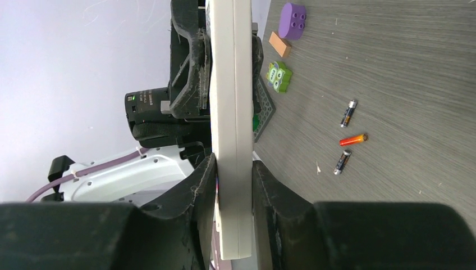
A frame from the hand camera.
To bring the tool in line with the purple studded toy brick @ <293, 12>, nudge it right.
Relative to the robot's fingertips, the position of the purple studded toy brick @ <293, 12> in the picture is higher.
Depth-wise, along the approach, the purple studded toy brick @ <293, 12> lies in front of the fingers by 374mm.
